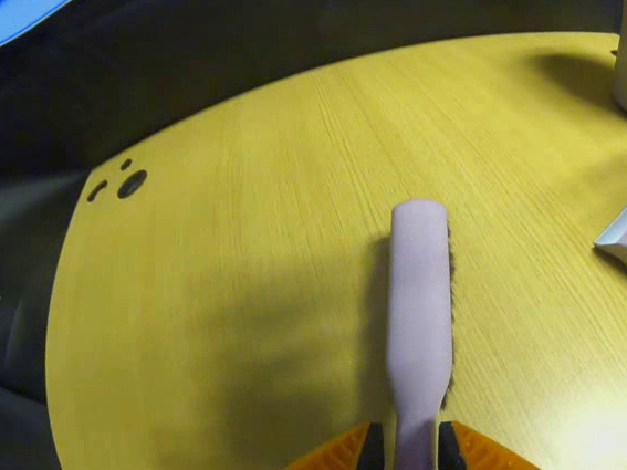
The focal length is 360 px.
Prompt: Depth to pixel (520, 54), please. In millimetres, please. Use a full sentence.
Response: Measured from the camera, pixel (520, 54) is 392 millimeters away.

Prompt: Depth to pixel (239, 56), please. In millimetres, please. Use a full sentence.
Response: Measured from the camera, pixel (239, 56) is 424 millimeters away.

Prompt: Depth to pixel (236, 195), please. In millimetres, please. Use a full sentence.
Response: Measured from the camera, pixel (236, 195) is 357 millimeters away.

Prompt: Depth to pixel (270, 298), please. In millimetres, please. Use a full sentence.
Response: Measured from the camera, pixel (270, 298) is 271 millimeters away.

